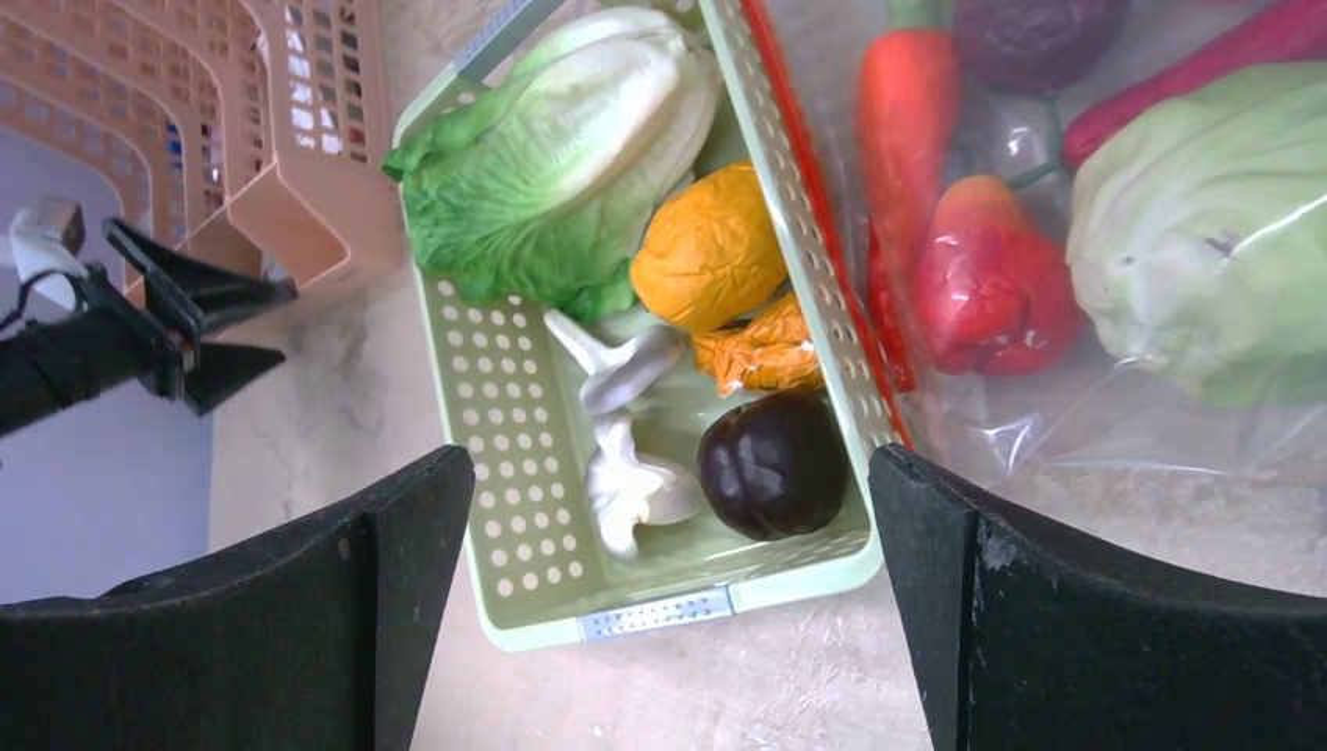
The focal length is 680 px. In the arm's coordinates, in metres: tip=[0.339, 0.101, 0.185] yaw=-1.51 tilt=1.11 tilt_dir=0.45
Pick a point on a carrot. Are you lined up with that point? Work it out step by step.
Carrot: pixel (1279, 35)
Where the gripper would land if lowered straight down: (839, 449)
Gap right in the image ≈ 0.120 m
Gap up in the image ≈ 0.122 m
Image right, in the arm's axes = (cos(yaw), sin(yaw)) = (cos(-1.51), sin(-1.51)) = (0.061, -0.998)
Image up, in the arm's axes = (-sin(yaw), cos(yaw)) = (0.998, 0.061)
Move = gap right × image right + gap up × image up = 0.120 × (0.061, -0.998) + 0.122 × (0.998, 0.061) = (0.129, -0.112) m
New position = tip + move = (0.339, 0.101) + (0.129, -0.112) = (0.468, -0.011) m
Distance to move = √(0.129² + (-0.112)²) = 0.171 m
Lined up (within 0.02 m)? 0.171 ≥ 0.02, so no
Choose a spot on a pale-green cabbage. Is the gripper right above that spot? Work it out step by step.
Pale-green cabbage: pixel (1201, 188)
Where the gripper would land if lowered straight down: (839, 449)
Gap right in the image ≈ 0.098 m
Gap up in the image ≈ 0.063 m
Image right, in the arm's axes = (cos(yaw), sin(yaw)) = (cos(-1.51), sin(-1.51)) = (0.061, -0.998)
Image up, in the arm's axes = (-sin(yaw), cos(yaw)) = (0.998, 0.061)
Move = gap right × image right + gap up × image up = 0.098 × (0.061, -0.998) + 0.063 × (0.998, 0.061) = (0.069, -0.094) m
New position = tip + move = (0.339, 0.101) + (0.069, -0.094) = (0.408, 0.007) m
Distance to move = √(0.069² + (-0.094)²) = 0.117 m
Lined up (within 0.02 m)? 0.117 ≥ 0.02, so no
